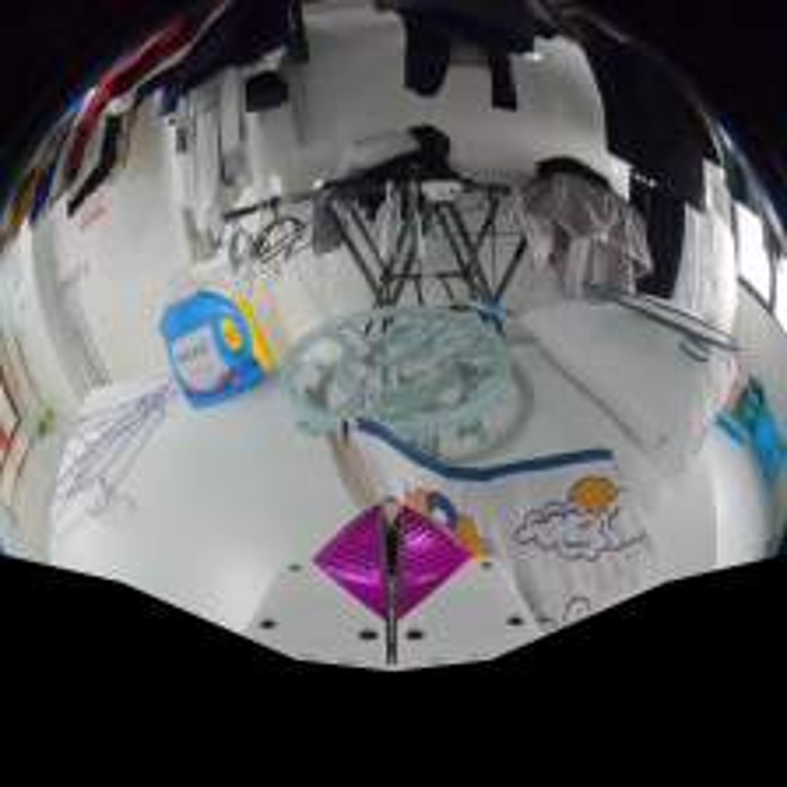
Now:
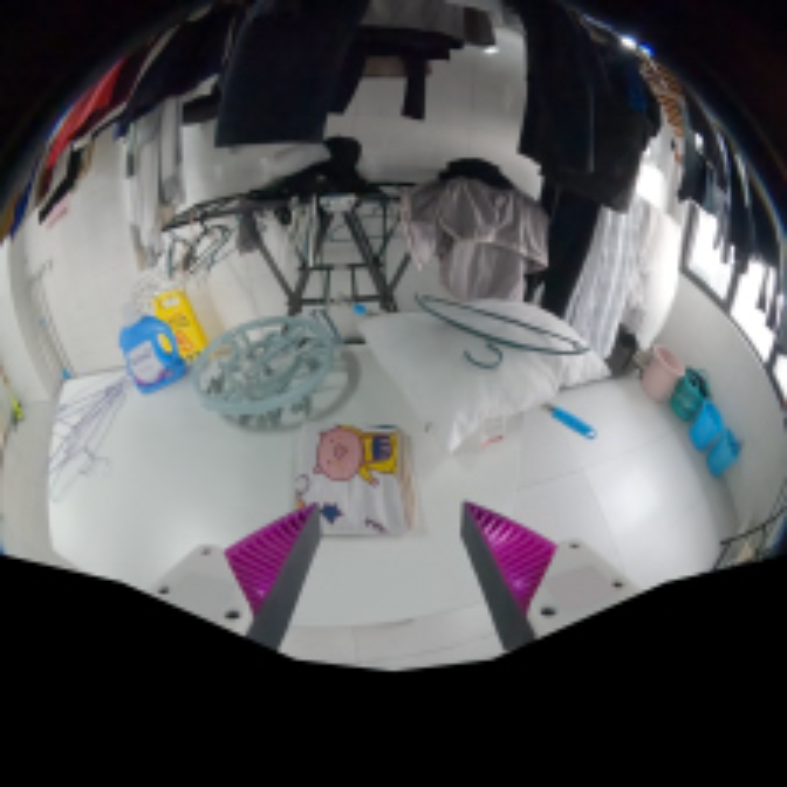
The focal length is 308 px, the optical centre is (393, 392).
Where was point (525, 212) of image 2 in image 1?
[627, 212]
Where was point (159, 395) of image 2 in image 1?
[220, 409]
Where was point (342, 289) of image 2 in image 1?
[437, 300]
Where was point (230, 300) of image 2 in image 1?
[299, 314]
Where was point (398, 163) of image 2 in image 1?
[482, 163]
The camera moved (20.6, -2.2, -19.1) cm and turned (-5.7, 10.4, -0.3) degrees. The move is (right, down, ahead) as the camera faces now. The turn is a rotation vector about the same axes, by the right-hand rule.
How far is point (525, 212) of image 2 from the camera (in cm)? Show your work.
Match in image 1: (627, 212)
Lens distortion: too large to triangulate
Depth ≈ 97.3 cm
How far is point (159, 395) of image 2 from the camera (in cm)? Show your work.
Match in image 1: (220, 409)
Lens distortion: too large to triangulate
Depth ≈ 58.5 cm
